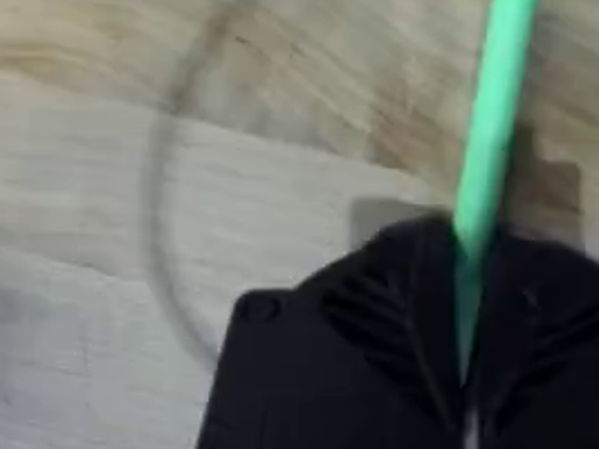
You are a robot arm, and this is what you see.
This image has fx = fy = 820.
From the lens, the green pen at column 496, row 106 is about 0.179 metres away.
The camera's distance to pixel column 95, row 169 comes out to 0.222 metres.
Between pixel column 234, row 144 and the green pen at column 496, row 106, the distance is 0.068 metres.
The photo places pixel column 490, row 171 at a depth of 0.181 metres.
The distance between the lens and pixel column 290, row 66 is 0.203 metres.
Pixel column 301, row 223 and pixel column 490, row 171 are 0.054 metres apart.
